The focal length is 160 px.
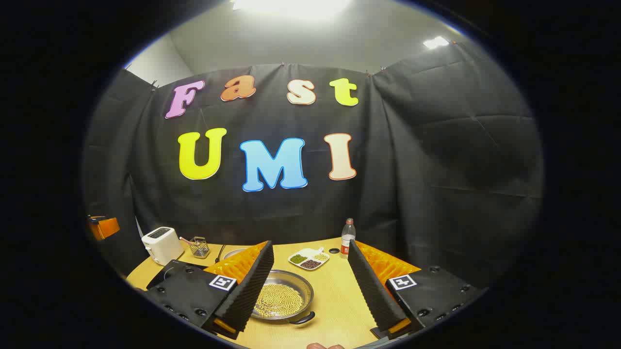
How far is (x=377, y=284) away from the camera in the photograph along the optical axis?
0.063 m

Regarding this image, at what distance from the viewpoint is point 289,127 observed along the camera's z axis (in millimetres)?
861

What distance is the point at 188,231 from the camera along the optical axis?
672 millimetres

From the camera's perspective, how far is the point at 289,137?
860mm

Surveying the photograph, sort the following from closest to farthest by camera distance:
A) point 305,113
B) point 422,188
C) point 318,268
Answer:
point 318,268 < point 422,188 < point 305,113

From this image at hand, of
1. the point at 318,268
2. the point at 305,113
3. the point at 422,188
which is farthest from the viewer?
the point at 305,113

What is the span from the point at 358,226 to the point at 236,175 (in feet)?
2.678

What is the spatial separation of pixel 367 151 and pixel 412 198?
0.441 meters

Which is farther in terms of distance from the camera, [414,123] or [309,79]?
[309,79]

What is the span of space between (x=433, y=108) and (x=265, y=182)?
1.060 meters

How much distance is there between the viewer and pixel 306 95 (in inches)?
35.37

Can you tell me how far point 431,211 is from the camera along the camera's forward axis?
62.1 cm

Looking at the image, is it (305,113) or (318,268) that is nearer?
(318,268)

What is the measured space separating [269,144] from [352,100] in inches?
27.42

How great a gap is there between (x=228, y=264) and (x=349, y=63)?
157.4 centimetres

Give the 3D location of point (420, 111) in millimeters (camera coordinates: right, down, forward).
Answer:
(644, -451, 679)

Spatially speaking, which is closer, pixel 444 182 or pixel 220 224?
pixel 444 182

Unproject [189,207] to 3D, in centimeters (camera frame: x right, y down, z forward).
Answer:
(-70.9, 19.3, 68.7)

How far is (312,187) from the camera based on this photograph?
878 millimetres

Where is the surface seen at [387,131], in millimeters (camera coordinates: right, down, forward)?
(524, -371, 941)

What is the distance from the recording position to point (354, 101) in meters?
0.977

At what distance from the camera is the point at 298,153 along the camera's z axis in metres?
0.860

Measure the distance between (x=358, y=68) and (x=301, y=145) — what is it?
3.389 feet
